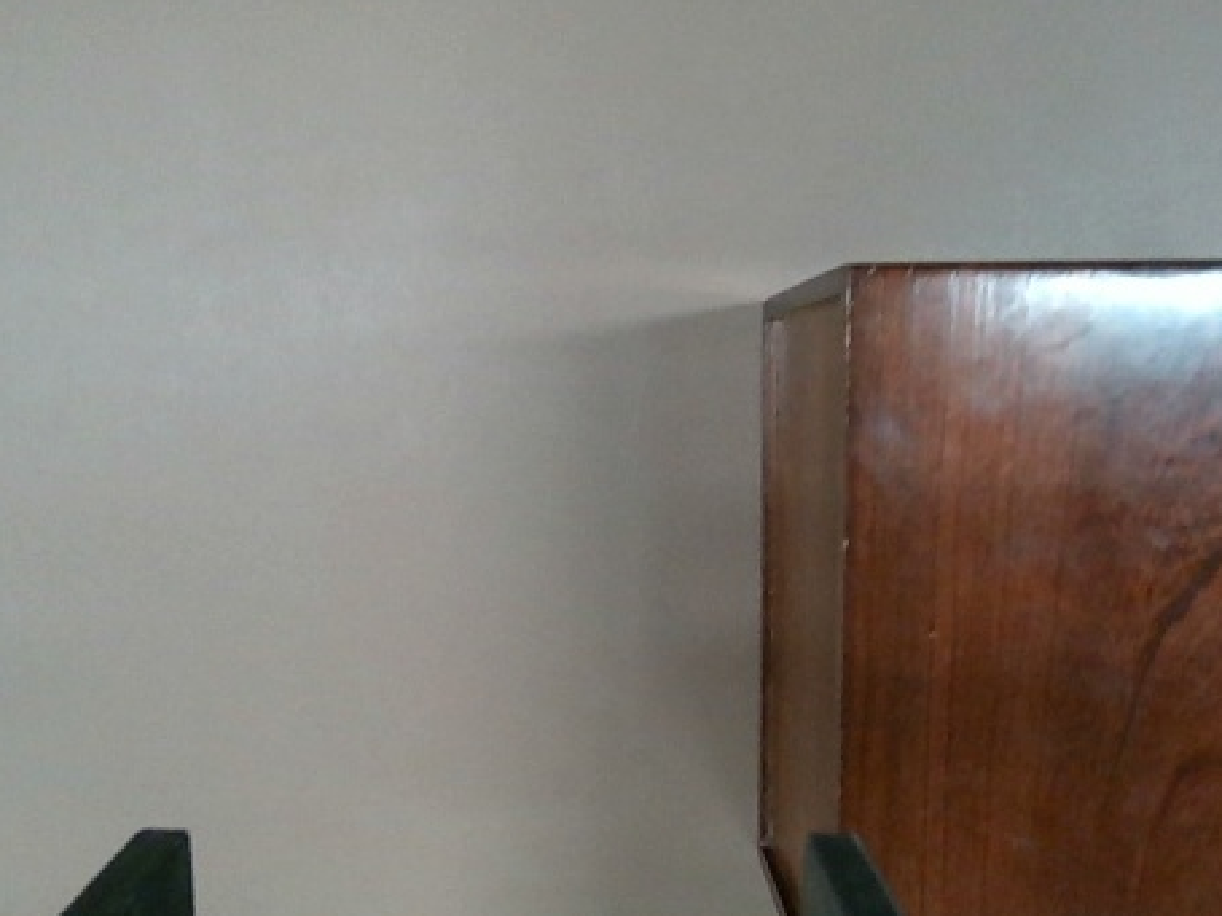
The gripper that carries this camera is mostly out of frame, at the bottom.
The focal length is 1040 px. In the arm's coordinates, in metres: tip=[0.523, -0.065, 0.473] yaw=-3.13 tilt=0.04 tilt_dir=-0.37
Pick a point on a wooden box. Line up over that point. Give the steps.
Wooden box: pixel (1086, 509)
Where the gripper would land: (576, 539)
Offset right in the image ≈ 0.213 m
Offset up in the image ≈ 0.034 m
Image right, in the arm's axes = (cos(yaw), sin(yaw)) = (cos(-3.13), sin(-3.13)) = (-1.000, -0.012)
Image up, in the arm's axes = (-sin(yaw), cos(yaw)) = (0.012, -1.000)
Move = offset right · image right + offset up · image up = 0.213 · (-1.000, -0.012) + 0.034 · (0.012, -1.000) = (-0.213, -0.037) m
New position = tip + move = (0.523, -0.065) + (-0.213, -0.037) = (0.310, -0.102) m
Length of the move = √((-0.213)² + (-0.037)²) = 0.216 m
Lined up to begin with (within 0.02 m)? 0.216 ≥ 0.02, so no
